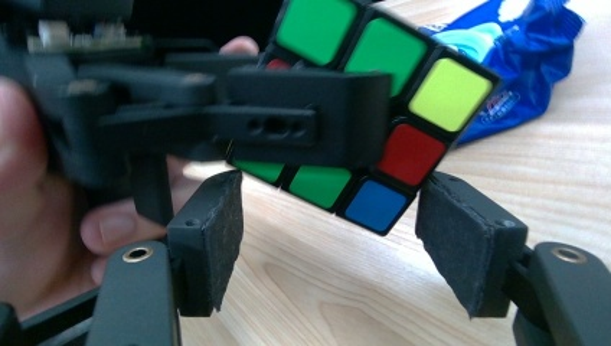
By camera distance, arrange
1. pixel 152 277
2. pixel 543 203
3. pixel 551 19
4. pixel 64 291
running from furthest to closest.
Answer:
pixel 551 19
pixel 543 203
pixel 64 291
pixel 152 277

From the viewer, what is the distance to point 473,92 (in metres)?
0.068

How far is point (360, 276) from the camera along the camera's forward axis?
18.4 centimetres

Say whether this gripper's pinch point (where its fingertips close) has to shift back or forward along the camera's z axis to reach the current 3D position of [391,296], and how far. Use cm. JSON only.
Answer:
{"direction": "forward", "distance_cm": 5.4}

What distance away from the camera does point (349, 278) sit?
0.187 meters

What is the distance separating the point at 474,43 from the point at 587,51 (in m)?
0.074

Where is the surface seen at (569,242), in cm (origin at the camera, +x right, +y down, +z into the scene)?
(12.3, 3.2, 14.4)

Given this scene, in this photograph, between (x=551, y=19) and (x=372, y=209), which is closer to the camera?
(x=372, y=209)

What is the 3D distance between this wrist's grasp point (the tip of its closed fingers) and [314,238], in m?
0.119

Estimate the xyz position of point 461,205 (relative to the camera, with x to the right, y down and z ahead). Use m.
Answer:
(0.045, 0.009, 0.089)

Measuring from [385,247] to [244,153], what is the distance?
0.148 m

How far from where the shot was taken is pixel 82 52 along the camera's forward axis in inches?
3.32

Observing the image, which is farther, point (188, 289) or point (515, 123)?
point (515, 123)

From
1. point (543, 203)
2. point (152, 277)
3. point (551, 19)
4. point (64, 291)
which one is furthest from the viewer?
point (551, 19)

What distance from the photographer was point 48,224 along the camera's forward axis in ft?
0.277

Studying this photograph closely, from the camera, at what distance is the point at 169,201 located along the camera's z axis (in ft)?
0.268

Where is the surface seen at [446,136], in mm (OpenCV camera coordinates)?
(33, -9, 73)

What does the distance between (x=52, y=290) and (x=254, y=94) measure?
109 millimetres

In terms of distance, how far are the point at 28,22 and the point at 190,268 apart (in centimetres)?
7.9

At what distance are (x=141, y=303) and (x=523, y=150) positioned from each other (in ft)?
0.703

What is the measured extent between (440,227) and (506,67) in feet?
0.494

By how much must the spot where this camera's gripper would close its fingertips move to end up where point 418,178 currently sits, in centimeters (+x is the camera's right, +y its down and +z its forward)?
(2.0, -0.5, -3.3)

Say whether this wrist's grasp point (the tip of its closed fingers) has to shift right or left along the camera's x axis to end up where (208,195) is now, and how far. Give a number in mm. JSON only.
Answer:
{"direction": "left", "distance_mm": 39}

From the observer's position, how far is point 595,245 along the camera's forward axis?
0.452ft

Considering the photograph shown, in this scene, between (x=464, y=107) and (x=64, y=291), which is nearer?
(x=464, y=107)

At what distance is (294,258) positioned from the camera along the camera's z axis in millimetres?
220

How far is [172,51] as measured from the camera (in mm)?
126
